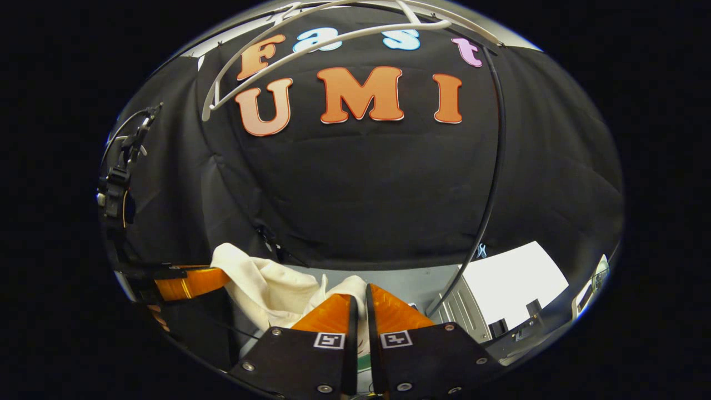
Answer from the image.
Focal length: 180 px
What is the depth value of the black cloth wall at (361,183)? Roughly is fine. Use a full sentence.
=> The camera sees the black cloth wall at (361,183) at a depth of 89 cm.
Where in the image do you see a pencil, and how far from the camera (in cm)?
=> I don't see a pencil.
